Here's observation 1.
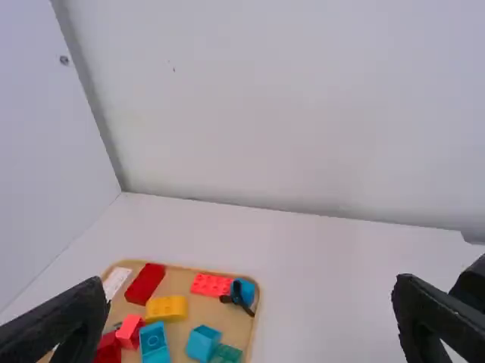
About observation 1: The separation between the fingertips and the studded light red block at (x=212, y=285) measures 389 mm.
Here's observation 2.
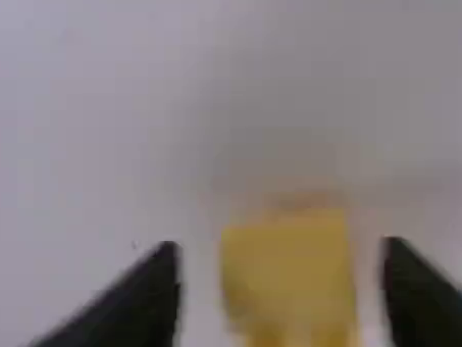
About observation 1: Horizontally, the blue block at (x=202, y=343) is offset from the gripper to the left.
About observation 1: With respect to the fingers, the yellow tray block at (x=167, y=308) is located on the left.
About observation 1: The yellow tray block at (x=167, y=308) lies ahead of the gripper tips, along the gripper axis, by 229 mm.
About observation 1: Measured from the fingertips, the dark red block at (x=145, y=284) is 417 mm away.
